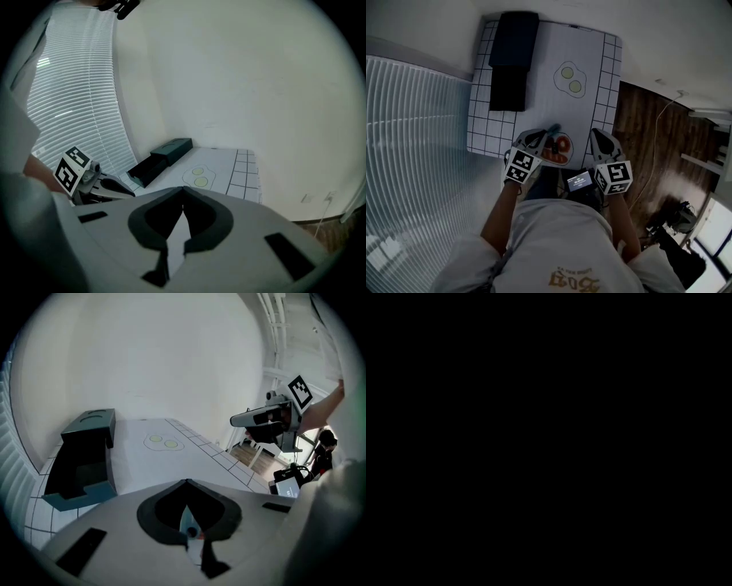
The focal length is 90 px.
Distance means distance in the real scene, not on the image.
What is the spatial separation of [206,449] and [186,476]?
0.489ft

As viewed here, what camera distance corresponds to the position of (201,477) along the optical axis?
0.20m

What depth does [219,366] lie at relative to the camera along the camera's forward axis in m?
0.58

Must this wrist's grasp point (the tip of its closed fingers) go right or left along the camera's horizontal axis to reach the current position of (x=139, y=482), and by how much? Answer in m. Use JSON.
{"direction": "left", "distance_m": 0.097}

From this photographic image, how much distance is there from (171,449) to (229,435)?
1373 mm

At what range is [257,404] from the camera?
1.83m

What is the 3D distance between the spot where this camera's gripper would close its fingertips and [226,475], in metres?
0.16

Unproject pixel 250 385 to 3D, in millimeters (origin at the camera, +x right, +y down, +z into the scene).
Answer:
(1137, -912, 1107)

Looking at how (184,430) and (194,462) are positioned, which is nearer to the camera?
(194,462)

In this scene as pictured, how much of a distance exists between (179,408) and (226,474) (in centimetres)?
48.5

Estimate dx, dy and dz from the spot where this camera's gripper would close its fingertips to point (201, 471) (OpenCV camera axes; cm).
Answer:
(4.0, 3.1, 10.5)

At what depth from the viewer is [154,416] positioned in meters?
0.49

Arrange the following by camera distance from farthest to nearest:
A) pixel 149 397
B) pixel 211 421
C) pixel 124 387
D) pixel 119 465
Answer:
pixel 211 421 → pixel 149 397 → pixel 124 387 → pixel 119 465

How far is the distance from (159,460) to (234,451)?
210.3 centimetres

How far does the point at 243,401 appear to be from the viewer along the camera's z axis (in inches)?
45.37

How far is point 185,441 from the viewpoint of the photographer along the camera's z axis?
0.34 metres

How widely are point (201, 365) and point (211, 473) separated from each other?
2.203 ft

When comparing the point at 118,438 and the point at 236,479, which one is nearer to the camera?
the point at 236,479

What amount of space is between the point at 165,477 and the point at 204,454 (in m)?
0.16

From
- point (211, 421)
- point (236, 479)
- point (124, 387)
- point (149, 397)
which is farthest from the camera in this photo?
point (211, 421)

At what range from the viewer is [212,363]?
531mm

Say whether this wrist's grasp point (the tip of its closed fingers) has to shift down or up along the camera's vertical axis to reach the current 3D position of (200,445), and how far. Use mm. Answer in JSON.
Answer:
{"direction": "up", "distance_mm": 28}

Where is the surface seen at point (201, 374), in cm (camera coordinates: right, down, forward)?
(12.8, -46.6, 53.2)

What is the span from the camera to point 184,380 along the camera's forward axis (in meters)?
0.49

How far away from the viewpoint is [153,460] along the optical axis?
213 millimetres

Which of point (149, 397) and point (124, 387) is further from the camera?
point (149, 397)

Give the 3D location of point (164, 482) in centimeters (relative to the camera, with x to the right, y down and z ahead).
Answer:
(-4.1, 9.1, 16.6)
